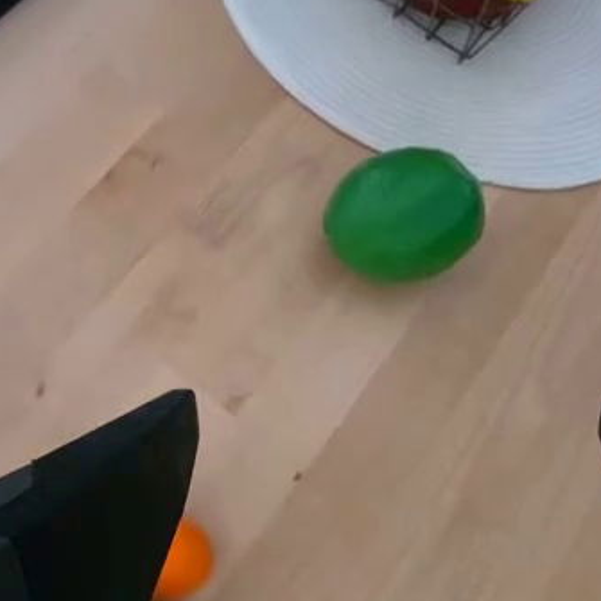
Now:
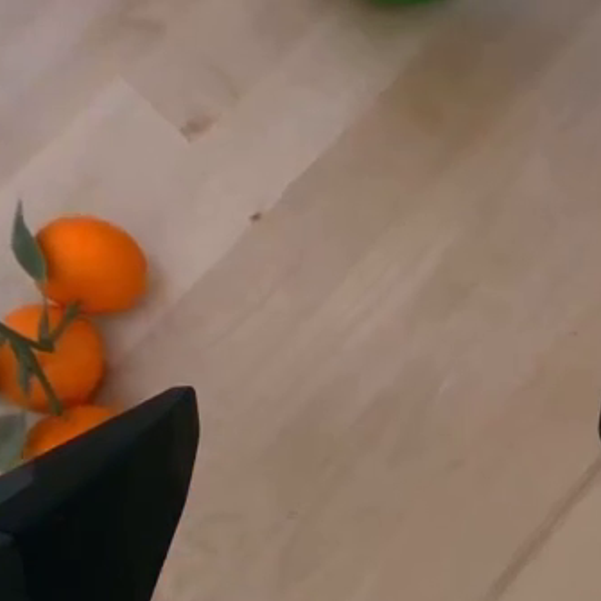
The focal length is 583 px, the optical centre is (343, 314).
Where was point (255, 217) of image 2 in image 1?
[297, 478]
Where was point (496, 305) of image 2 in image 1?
[510, 527]
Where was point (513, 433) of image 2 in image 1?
out of view
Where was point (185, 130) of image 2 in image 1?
[227, 405]
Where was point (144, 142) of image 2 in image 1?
hidden
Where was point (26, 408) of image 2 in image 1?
out of view
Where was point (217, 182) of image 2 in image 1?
[260, 449]
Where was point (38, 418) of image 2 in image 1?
out of view
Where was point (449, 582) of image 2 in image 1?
out of view
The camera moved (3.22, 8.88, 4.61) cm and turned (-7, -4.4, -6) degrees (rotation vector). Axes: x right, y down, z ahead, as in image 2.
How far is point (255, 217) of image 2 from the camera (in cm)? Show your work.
Same point in image 1: (297, 478)
Lens distortion: small
With the camera's turn undone = (297, 478) rotated by (7, 4.4, 6) degrees = (330, 400)
Parallax in y = 400 - 217 = 183 px
Pixels from centre = 400 - 314 = 86 px
Depth = (focal length * move down - pixels from centre * move ahead) / parallax = (583 * 8.88 - 86 * 4.61) / 183 = (5177.04 - 396.46) / 183 = 4780.58 / 183 = 26.1 cm
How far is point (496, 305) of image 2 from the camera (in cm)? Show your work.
Same point in image 1: (510, 527)
Lens distortion: small
With the camera's turn undone = (510, 527) rotated by (7, 4.4, 6) degrees = (533, 471)
Parallax in y = 471 - 305 = 166 px
Pixels from centre = 471 - 314 = 157 px
Depth = (focal length * move down - pixels from centre * move ahead) / parallax = (583 * 8.88 - 157 * 4.61) / 166 = (5177.04 - 723.77) / 166 = 4453.27 / 166 = 26.8 cm
